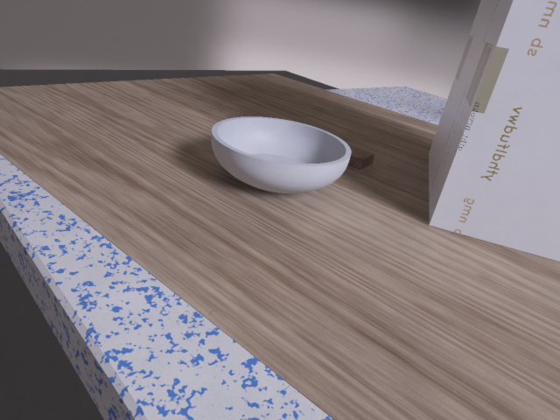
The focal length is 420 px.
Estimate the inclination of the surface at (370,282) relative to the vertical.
about 90 degrees
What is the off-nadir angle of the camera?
about 63 degrees
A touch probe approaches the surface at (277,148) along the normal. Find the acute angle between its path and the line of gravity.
about 42 degrees
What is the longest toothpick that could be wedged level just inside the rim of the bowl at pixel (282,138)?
about 8.0 cm
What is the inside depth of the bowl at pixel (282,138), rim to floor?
about 2.2 cm
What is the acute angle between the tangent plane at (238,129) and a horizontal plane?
about 81 degrees
